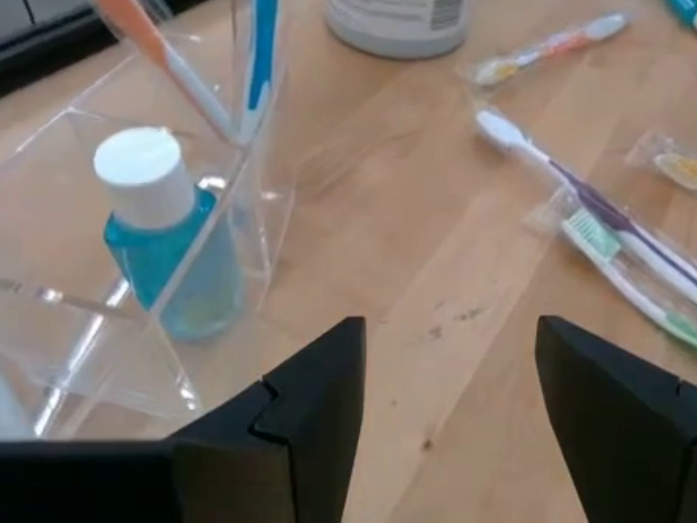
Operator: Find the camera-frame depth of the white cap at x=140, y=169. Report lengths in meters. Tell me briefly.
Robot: 0.141 m or so.
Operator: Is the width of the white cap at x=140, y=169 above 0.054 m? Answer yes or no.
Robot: No
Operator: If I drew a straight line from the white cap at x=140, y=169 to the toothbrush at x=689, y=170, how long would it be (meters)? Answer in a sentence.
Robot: That's roughly 0.302 m.
